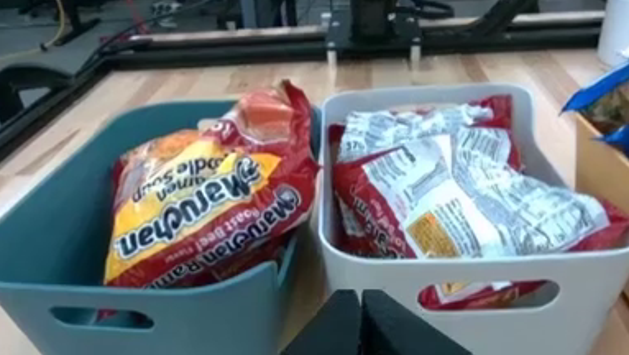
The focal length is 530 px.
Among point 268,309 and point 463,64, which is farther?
point 463,64

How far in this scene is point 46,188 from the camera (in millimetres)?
297

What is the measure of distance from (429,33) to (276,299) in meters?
0.55

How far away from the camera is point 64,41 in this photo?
3.75 m

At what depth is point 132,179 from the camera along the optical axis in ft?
1.03

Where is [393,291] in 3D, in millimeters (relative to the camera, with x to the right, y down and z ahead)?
(33, 49, 223)

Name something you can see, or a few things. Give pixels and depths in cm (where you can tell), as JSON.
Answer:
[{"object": "teal bin", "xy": [132, 324]}, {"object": "white bin", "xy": [567, 308], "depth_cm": 22.2}]

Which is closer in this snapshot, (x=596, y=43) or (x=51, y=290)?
(x=51, y=290)

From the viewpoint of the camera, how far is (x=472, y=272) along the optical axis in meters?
0.21

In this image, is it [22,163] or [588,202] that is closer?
[588,202]

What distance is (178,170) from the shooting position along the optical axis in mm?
274

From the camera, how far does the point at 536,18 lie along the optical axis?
2.435ft

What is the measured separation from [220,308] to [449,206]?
12.3cm

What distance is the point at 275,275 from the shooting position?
22.7 cm

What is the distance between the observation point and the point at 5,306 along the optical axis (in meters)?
0.23

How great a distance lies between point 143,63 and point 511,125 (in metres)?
0.54

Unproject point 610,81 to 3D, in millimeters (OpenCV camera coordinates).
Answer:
(168, -54, 308)

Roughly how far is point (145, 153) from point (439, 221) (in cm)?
17.9
